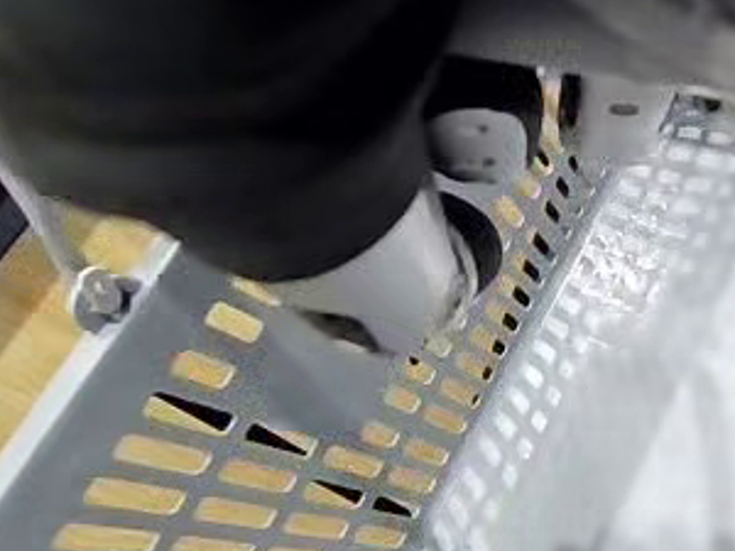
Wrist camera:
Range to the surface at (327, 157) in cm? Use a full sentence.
Seen from the camera, the surface at (327, 157) lies at a depth of 7.5 centimeters.
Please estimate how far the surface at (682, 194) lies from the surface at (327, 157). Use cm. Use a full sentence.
The 3D distance between the surface at (682, 194) and the surface at (327, 157) comes to 30.1 centimeters.
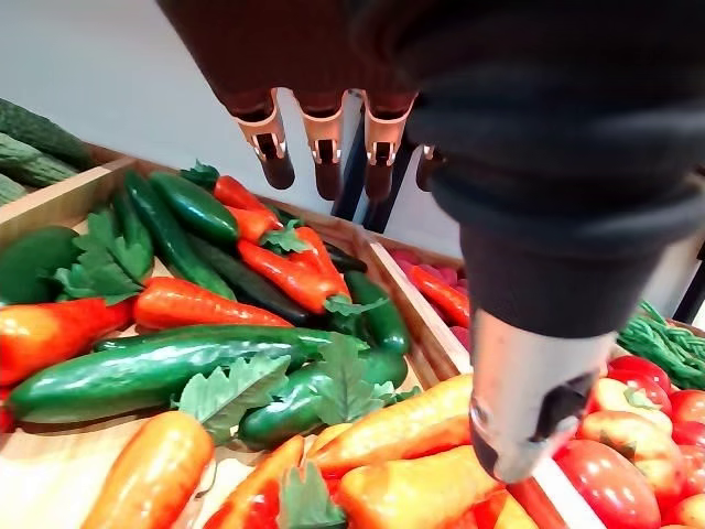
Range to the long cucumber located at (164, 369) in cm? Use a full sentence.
Seen from the camera, the long cucumber located at (164, 369) lies at a depth of 20.1 centimeters.
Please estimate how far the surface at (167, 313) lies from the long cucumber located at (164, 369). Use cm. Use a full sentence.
The 3D distance between the surface at (167, 313) and the long cucumber located at (164, 369) comes to 4.3 centimeters.
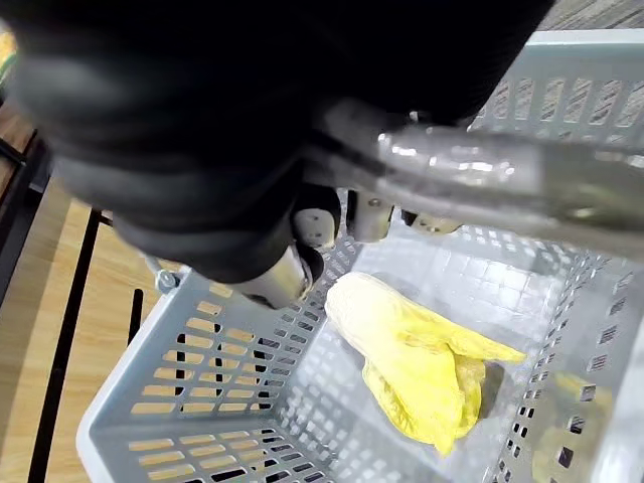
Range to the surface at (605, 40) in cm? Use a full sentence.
Seen from the camera, the surface at (605, 40) lies at a depth of 14.9 centimeters.
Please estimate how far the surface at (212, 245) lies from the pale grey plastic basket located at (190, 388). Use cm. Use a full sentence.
The 3D distance between the surface at (212, 245) and the pale grey plastic basket located at (190, 388) comes to 24.0 centimeters.
